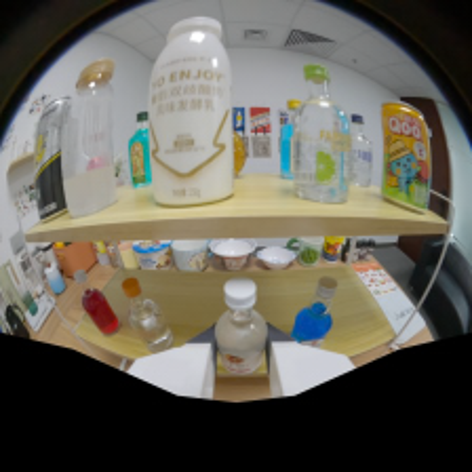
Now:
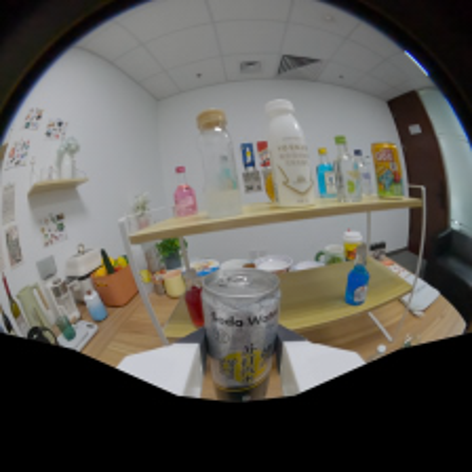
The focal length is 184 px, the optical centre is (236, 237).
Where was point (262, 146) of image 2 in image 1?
[255, 112]
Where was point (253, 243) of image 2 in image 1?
hidden
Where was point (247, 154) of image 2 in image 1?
[238, 119]
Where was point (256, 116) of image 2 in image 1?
[254, 81]
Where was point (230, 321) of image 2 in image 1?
moved
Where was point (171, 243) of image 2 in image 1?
hidden
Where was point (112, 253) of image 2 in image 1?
hidden
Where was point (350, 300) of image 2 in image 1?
hidden
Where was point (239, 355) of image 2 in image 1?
moved
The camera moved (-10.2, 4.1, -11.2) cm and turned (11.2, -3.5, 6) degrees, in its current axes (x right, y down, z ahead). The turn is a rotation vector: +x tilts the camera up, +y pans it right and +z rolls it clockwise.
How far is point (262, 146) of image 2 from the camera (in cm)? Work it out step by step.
Match in image 1: (255, 112)
Lens distortion: too large to triangulate
Estimated depth ≈ 181.8 cm
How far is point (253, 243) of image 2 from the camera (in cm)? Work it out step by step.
Match in image 1: hidden, so can't triangulate
Estimated depth ≈ 211.9 cm
